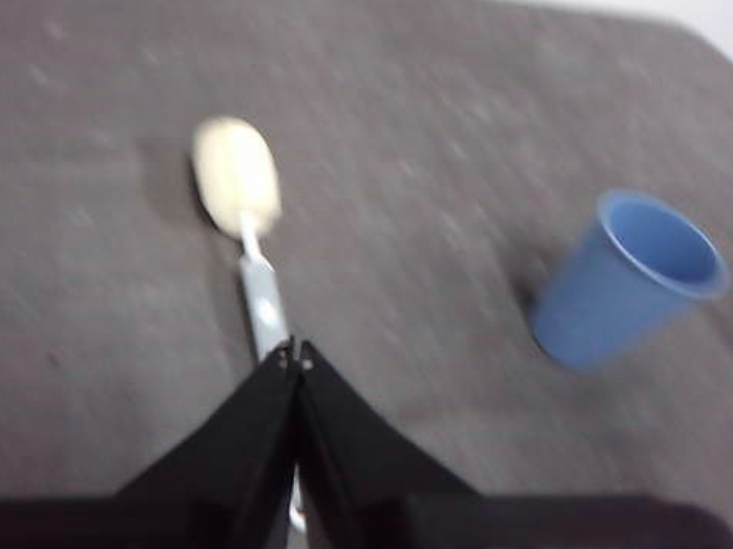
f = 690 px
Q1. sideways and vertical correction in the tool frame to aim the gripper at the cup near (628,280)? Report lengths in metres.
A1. right by 0.192 m / down by 0.099 m

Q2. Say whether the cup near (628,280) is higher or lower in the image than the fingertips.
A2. higher

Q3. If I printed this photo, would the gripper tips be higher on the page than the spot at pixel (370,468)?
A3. yes

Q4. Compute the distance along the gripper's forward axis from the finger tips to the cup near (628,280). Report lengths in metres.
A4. 0.250 m

